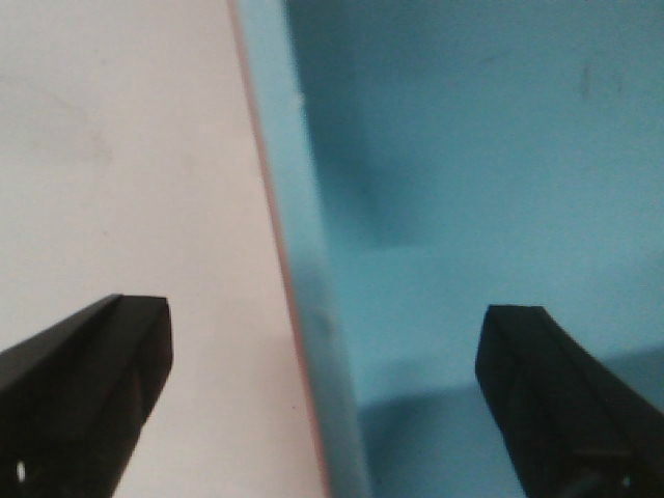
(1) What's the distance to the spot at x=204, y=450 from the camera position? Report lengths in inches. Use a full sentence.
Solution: The spot at x=204, y=450 appears at a camera distance of 8.4 inches.
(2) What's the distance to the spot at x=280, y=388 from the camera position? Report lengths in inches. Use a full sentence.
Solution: The spot at x=280, y=388 appears at a camera distance of 8.5 inches.
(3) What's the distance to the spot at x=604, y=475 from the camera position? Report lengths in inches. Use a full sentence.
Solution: The spot at x=604, y=475 appears at a camera distance of 2.8 inches.
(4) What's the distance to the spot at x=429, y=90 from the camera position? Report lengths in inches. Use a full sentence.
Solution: The spot at x=429, y=90 appears at a camera distance of 6.6 inches.
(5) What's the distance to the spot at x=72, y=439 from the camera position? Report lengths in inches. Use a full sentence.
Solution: The spot at x=72, y=439 appears at a camera distance of 2.8 inches.
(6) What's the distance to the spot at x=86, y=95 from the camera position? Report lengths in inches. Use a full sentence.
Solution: The spot at x=86, y=95 appears at a camera distance of 8.2 inches.
